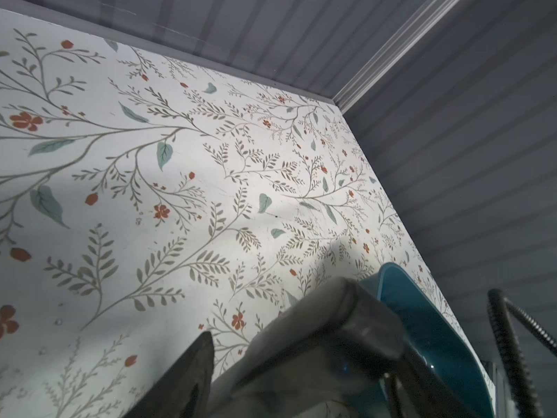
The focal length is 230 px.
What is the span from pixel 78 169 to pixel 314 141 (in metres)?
0.354

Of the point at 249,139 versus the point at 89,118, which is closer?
the point at 89,118

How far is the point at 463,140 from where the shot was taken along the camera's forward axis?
1.621ft

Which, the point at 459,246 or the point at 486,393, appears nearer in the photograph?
the point at 486,393

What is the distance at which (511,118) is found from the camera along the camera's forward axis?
43.4 centimetres

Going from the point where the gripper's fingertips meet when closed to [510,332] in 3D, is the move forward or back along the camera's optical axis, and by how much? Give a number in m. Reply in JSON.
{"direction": "back", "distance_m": 0.017}

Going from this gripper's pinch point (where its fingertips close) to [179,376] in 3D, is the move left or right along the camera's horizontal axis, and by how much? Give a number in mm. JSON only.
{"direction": "left", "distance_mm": 36}

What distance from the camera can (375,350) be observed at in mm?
65

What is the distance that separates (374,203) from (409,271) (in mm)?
146

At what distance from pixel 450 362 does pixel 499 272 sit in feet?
0.947

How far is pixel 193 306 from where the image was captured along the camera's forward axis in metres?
0.199

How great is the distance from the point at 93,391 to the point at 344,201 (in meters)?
0.375

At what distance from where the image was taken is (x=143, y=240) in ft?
0.654

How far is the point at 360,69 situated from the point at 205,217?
0.568 meters

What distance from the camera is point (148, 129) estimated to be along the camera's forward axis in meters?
0.246

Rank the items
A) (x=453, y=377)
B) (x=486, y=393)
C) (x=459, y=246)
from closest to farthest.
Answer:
(x=486, y=393)
(x=453, y=377)
(x=459, y=246)

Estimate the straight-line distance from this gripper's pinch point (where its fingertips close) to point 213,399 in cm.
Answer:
4.4

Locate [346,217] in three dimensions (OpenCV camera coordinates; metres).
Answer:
(0.121, 0.013, 0.403)

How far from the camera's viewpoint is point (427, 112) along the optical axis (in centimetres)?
53.4

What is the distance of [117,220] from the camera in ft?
0.639

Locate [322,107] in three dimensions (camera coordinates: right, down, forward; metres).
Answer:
(0.107, -0.223, 0.546)

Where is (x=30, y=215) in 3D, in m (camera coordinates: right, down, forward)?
(-0.160, 0.004, 0.166)

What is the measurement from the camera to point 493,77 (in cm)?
44.4

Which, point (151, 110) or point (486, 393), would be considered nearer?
point (151, 110)

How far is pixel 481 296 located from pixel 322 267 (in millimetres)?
483

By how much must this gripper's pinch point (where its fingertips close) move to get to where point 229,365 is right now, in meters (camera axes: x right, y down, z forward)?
(-0.046, 0.068, 0.101)

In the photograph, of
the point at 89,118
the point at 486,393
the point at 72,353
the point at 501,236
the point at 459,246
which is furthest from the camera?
the point at 459,246
